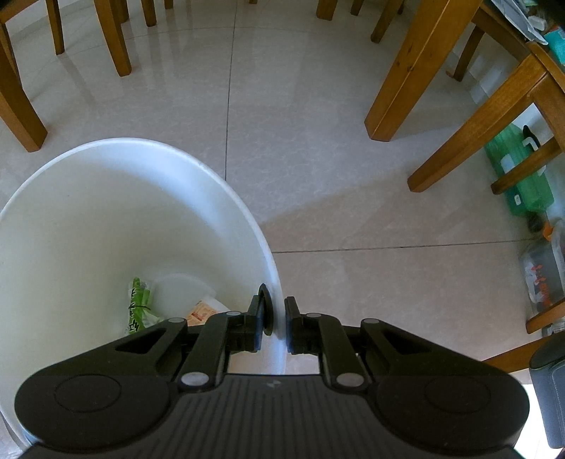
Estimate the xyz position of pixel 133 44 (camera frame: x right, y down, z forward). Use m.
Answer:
(-0.429, -0.565, 0.482)

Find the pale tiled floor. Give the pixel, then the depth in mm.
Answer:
(317, 158), 489 mm

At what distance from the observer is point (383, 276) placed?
455 millimetres

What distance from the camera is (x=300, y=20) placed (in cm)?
61.2

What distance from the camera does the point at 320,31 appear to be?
60.7 centimetres

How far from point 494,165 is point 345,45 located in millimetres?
607

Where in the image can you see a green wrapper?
(139, 307)

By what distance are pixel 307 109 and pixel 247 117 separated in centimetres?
13.1

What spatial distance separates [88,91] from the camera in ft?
1.38

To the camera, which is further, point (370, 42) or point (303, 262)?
point (370, 42)

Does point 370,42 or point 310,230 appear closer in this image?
point 310,230

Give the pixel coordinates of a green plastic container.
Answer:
(534,191)

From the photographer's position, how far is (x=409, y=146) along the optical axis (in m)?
0.56

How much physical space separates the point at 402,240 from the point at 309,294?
222mm

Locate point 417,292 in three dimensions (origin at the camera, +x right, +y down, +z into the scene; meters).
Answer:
(0.254, 0.090, 0.460)

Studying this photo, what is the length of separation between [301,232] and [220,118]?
271mm

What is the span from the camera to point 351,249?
18.02 inches

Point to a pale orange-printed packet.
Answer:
(201, 312)

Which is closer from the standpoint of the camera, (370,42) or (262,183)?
(262,183)

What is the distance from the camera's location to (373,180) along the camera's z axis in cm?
50.5

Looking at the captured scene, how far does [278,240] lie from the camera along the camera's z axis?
1.432 feet
